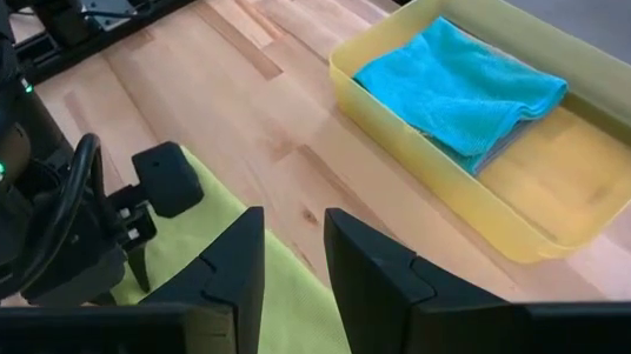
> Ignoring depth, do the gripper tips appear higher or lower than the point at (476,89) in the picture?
lower
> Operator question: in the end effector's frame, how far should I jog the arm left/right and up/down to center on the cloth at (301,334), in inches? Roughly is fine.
right 1 inch; down 7 inches
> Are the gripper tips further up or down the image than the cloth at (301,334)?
up
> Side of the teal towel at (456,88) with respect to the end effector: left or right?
right
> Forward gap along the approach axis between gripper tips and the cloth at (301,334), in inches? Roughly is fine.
5 inches
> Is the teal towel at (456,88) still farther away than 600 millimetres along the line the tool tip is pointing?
no
